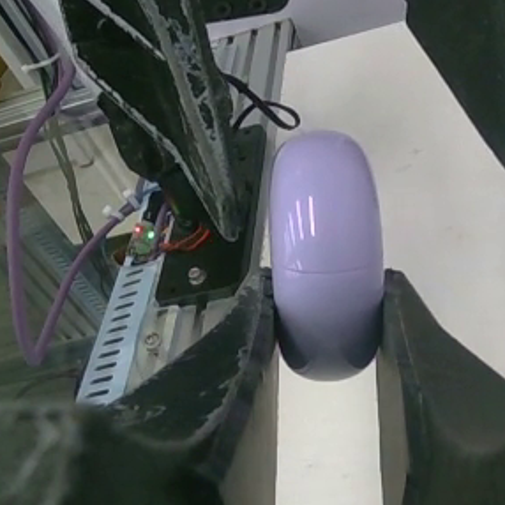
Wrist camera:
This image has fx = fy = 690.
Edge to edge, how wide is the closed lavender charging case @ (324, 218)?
0.8 inches wide.
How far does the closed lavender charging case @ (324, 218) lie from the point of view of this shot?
4.7 inches, roughly.
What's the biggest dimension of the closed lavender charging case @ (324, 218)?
Looks like 1.9 inches.
